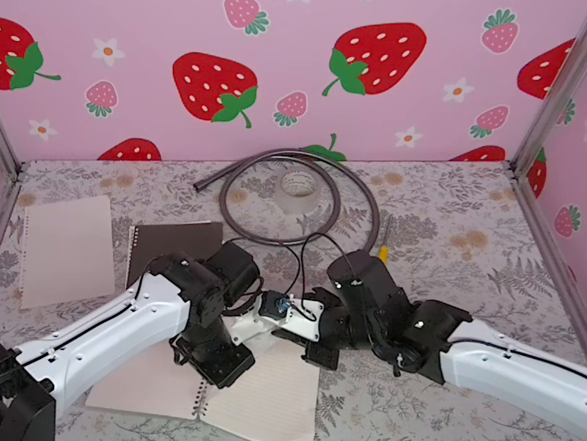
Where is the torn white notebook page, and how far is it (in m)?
(67, 246), 1.096 m
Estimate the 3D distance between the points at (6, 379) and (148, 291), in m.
0.16
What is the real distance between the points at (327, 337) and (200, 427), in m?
0.30
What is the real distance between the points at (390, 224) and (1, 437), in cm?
87.9
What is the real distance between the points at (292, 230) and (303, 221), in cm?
3.5
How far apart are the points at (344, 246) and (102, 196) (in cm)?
53.4
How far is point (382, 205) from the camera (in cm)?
116.8
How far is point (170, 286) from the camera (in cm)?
58.1
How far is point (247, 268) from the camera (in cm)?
70.0
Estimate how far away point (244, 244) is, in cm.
109.8
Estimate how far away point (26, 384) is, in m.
0.46
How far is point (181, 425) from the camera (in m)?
0.87
